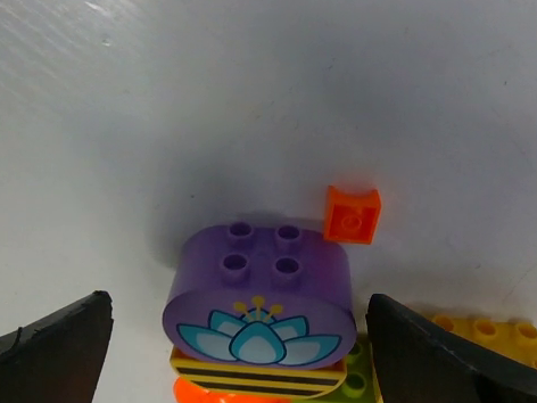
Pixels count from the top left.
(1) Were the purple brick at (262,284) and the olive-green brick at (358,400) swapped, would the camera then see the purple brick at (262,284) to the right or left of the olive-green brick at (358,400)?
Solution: right
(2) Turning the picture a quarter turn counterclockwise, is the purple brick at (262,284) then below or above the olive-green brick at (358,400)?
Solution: below
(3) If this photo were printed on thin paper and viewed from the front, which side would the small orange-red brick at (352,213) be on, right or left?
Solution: right
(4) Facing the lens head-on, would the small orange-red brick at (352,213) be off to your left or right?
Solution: left
